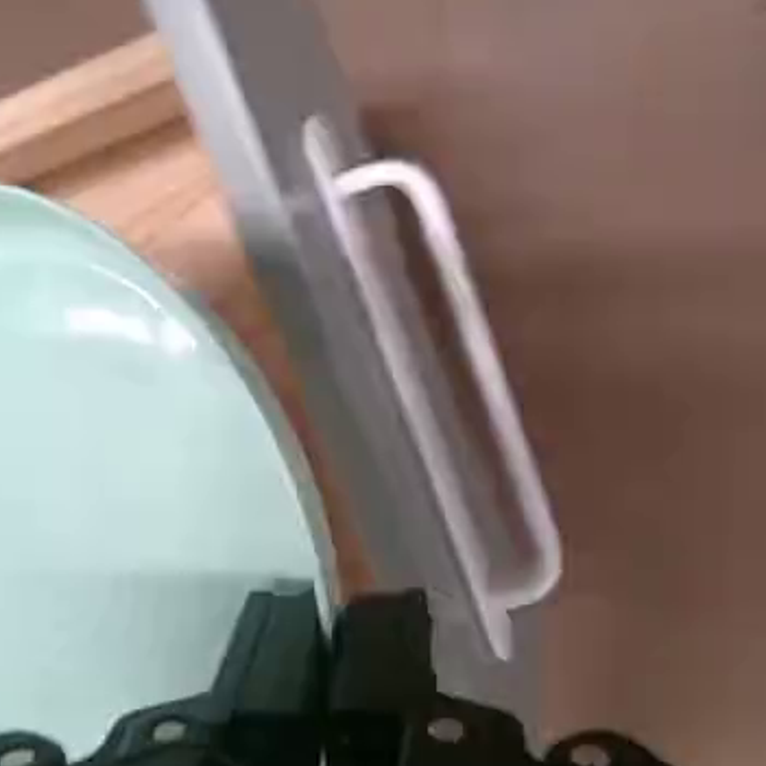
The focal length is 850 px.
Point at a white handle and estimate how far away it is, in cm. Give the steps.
Pixel: (498, 599)
Opposite edges: (371, 163), (533, 603)
Size in pixels = sqrt((533 - 371)^2 + (603 - 163)^2) = 469 px
Real size ≈ 16.6 cm
Distance from the camera = focal length * real size / size in pixels = 850 * 16.6 / 469 = 30.1 cm
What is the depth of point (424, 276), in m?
0.538
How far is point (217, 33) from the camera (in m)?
0.228
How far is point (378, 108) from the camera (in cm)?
51.5
